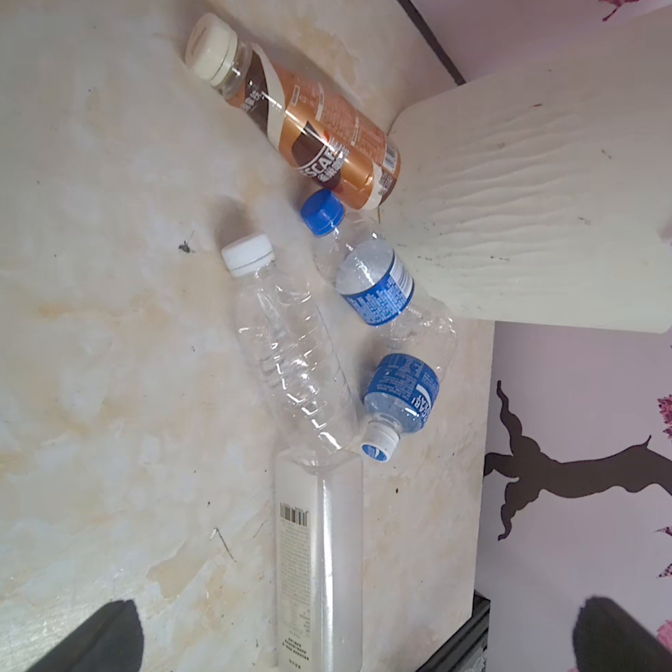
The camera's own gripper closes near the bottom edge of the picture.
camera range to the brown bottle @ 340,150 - 0.325 metres.
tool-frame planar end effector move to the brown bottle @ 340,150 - Left by 0.006 metres; up by 0.068 metres.
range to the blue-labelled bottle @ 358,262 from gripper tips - 0.311 metres.
